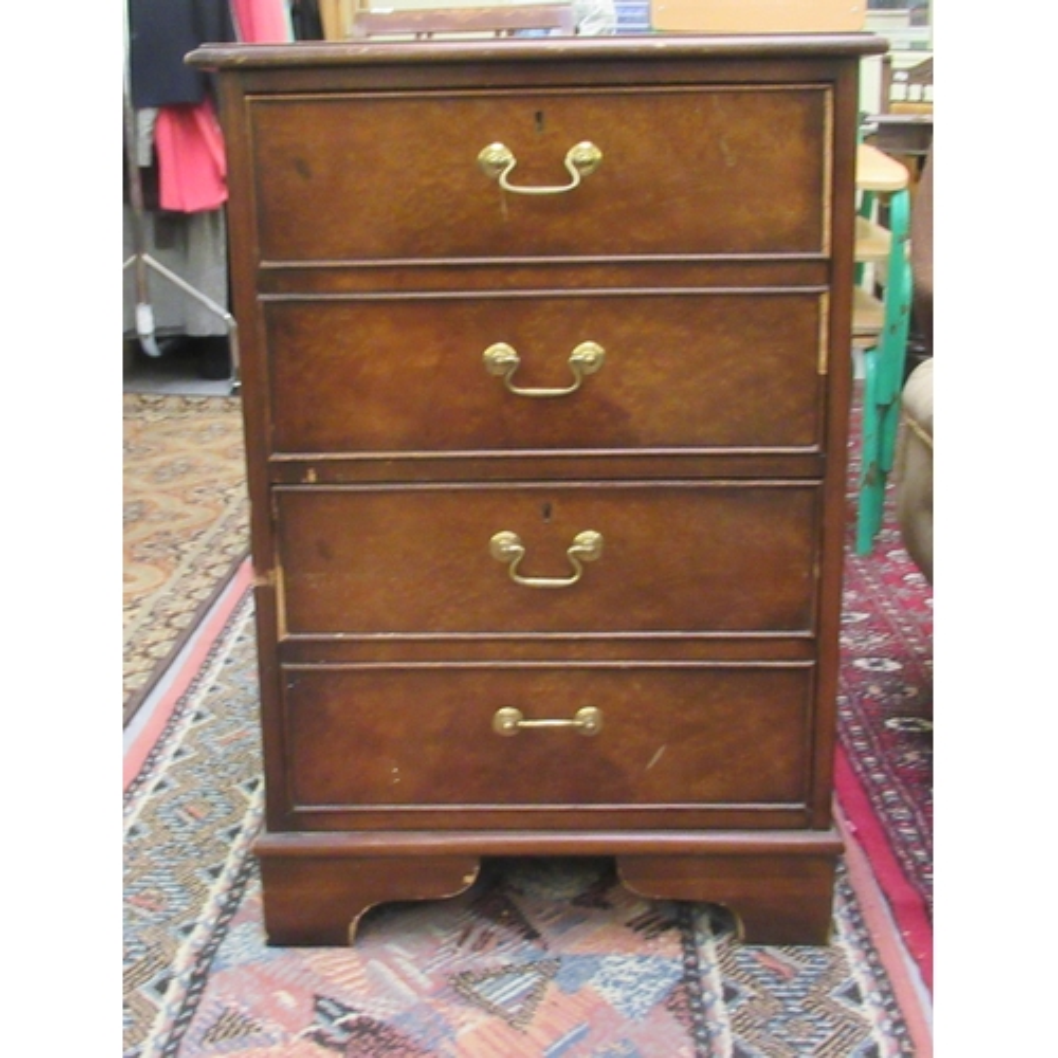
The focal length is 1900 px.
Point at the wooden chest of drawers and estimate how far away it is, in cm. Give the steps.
Location: (546, 460)
Edge pixels: (534, 41), (553, 853)
Size in pixels = sqrt((553 - 534)^2 + (853 - 41)^2) = 812 px
Real size: about 66.6 cm
Depth = focal length * real size / size in pixels = 1900 * 66.6 / 812 = 155.8 cm
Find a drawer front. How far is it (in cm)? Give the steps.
Location: (610, 210)
Edge pixels: (254, 176), (826, 168)
Size in pixels = sqrt((826 - 254)^2 + (176 - 168)^2) = 572 px
Real size: about 45.2 cm
Depth = focal length * real size / size in pixels = 1900 * 45.2 / 572 = 150.1 cm
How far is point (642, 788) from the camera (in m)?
1.622
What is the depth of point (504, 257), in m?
1.519
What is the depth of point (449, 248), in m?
1.519
